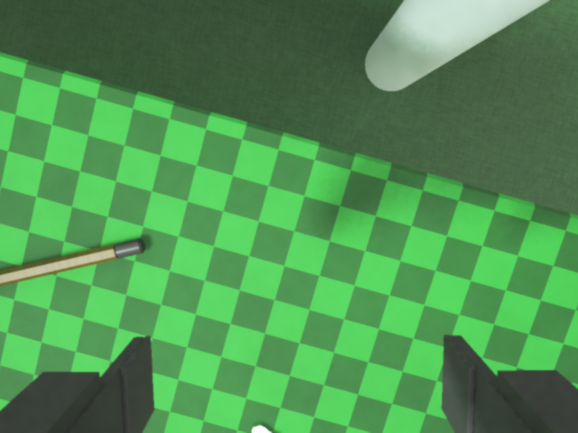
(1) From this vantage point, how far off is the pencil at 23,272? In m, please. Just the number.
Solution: 0.255
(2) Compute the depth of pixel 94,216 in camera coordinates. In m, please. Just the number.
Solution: 0.258
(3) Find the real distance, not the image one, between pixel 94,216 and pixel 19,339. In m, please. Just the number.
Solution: 0.080
